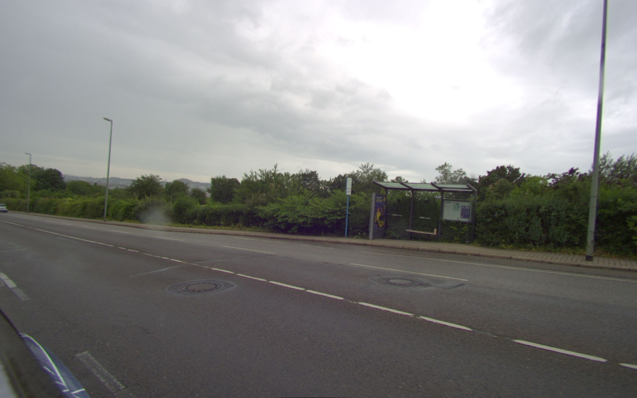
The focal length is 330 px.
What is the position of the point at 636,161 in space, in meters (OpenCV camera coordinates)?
(16.29, -1.80, 16.71)

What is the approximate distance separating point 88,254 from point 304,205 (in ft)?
40.5

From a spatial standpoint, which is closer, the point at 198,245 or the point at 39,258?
the point at 39,258

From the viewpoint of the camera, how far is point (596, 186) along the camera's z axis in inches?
511

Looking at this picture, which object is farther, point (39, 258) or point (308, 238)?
point (308, 238)

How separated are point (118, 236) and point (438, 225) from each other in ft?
46.6

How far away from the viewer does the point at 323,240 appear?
53.7 feet

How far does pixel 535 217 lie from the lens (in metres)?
13.6

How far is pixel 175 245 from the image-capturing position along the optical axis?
1051 centimetres

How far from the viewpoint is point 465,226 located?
15.3 meters

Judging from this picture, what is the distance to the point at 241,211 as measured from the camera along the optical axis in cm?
2368

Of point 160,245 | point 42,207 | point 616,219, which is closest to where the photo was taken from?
point 160,245

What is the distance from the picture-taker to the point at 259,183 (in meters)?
27.2

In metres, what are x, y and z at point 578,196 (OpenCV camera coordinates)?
(10.54, -0.07, 13.19)

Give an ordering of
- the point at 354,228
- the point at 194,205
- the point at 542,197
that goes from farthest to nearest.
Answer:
1. the point at 194,205
2. the point at 354,228
3. the point at 542,197

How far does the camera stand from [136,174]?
1625 inches

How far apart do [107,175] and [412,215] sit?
30803 mm

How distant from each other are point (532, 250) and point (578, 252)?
1.50m

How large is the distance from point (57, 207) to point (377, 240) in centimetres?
5477

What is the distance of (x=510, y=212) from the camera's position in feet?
46.8

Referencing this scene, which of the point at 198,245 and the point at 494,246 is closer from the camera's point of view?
the point at 198,245

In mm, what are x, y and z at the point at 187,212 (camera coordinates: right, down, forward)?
(-10009, 1114, 26384)

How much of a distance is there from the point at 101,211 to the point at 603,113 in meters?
44.0
